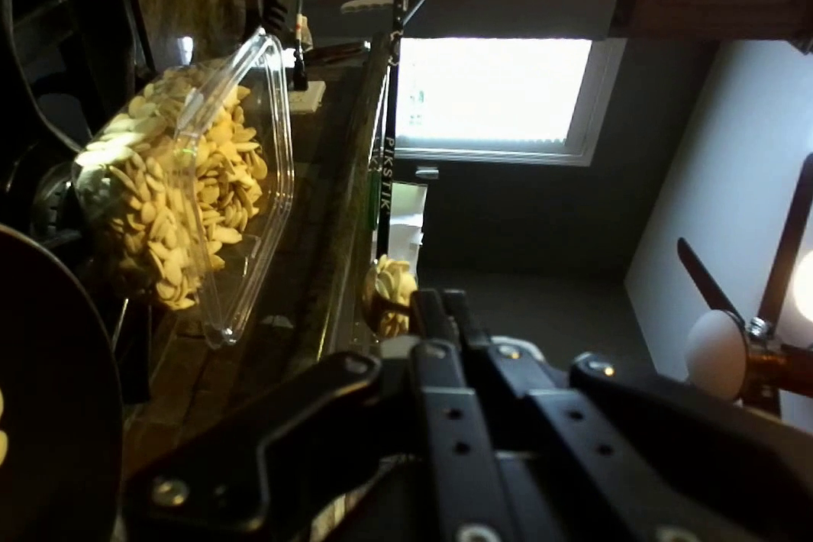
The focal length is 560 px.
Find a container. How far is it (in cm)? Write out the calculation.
Pixel: (182, 182)
Edges: (138, 296), (236, 51)
Size in the image = sqrt((236 - 138)^2 + (296 - 51)^2) = 264 px
True size ≈ 15.6 cm
Distance from the camera = focal length * true size / size in the image = 560 * 15.6 / 264 = 33.1 cm
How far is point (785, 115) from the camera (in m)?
2.15
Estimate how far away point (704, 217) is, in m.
2.64
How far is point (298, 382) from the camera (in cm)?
11.5
